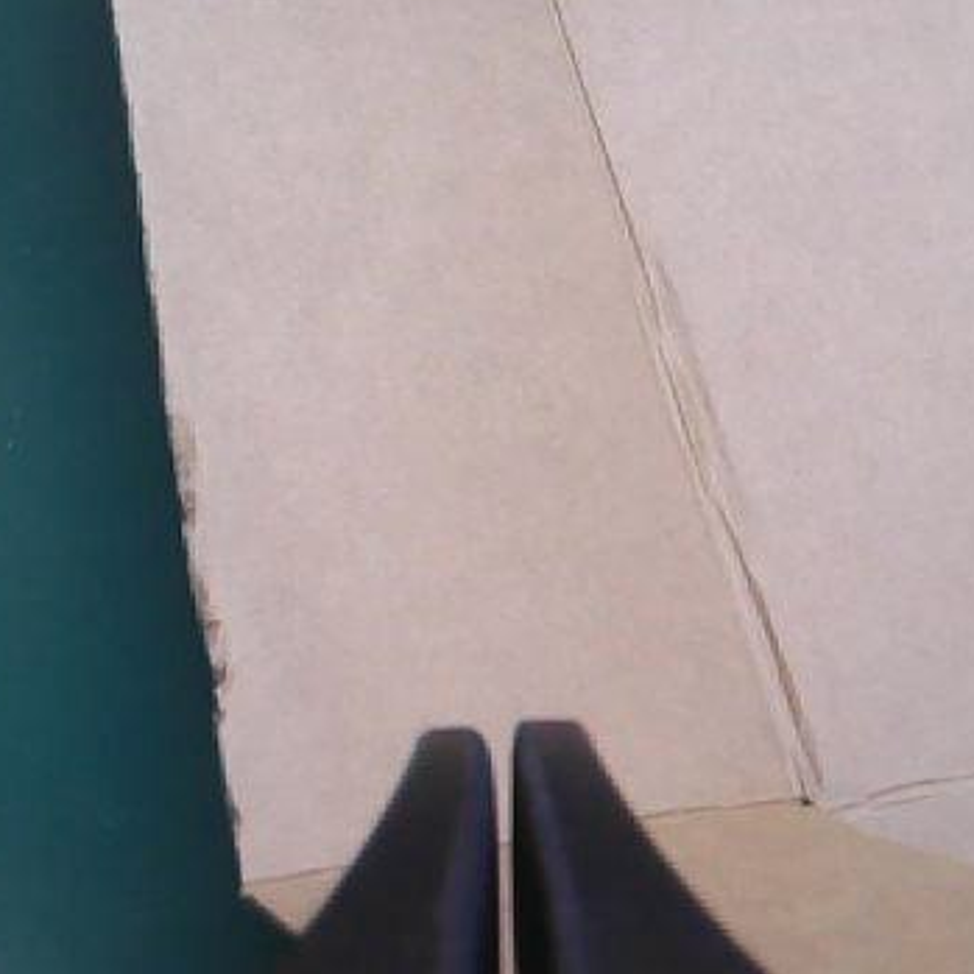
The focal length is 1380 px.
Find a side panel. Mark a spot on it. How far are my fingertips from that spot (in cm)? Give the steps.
Where the fingertips would meet: at (506, 826), depth ≈ 12.0 cm
Side panel: at (445, 422), depth ≈ 26.3 cm
Ahead = object depth − fingertip depth = 26.3 − 12.0 = 14.3 cm
Right of the fingertips ≈ -1.0 cm
Down from the fingertips ≈ -3.9 cm
Total distance = √(ahead² + right² + down²) = √(14.3² + (-1.0)² + (-3.9)²) = 14.9 cm
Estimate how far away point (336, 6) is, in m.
0.307
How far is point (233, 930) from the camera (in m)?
0.226
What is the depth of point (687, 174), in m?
0.289
